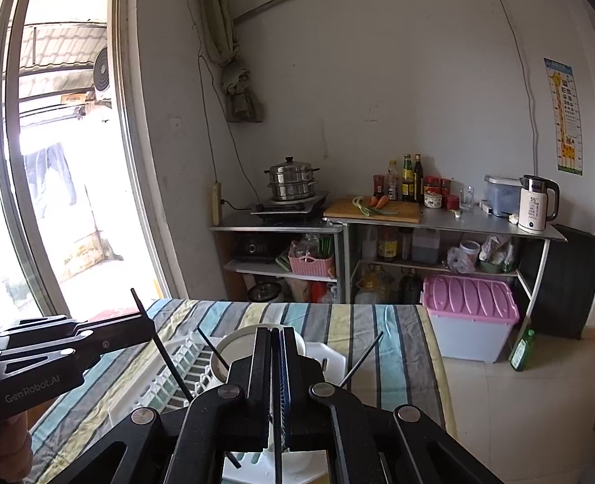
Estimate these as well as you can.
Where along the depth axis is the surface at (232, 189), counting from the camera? In camera coordinates, the surface at (232, 189) has a depth of 1.63 metres.
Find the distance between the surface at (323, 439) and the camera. The distance between the lens and the surface at (323, 439) is 0.06 metres.
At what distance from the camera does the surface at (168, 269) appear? The scene depth at the surface at (168, 269) is 1.33 metres.
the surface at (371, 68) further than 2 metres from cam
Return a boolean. false
